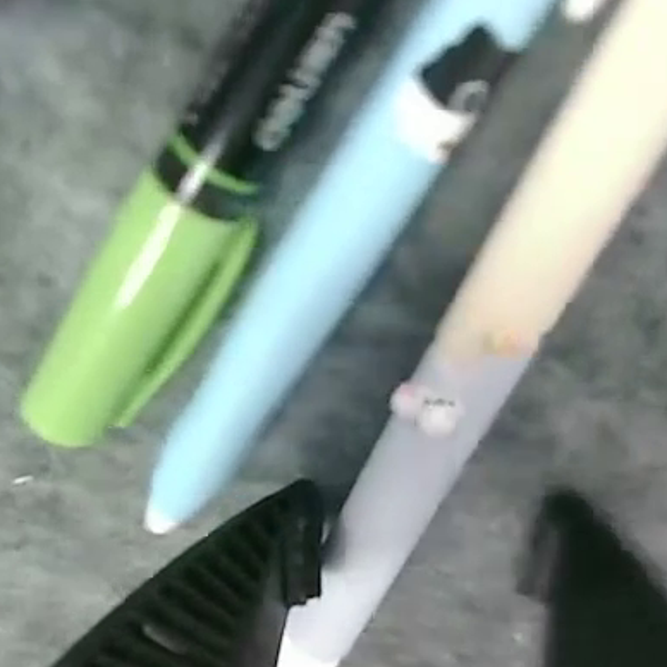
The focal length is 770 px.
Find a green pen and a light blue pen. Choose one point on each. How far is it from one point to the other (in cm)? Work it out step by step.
Green pen: at (160, 281), depth ~ 9.4 cm
Light blue pen: at (478, 19), depth ~ 7.9 cm
Difference in the image plane ~ 4.4 cm
Depth difference = 9.4 - 7.9 = 1.5 cm
Distance = sqrt(difference in the image plane**2 + depth difference**2) = sqrt(4.4**2 + 1.5**2) = 4.6 cm
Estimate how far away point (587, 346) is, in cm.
10.5
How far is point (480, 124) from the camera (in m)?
0.091
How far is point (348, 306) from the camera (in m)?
0.098
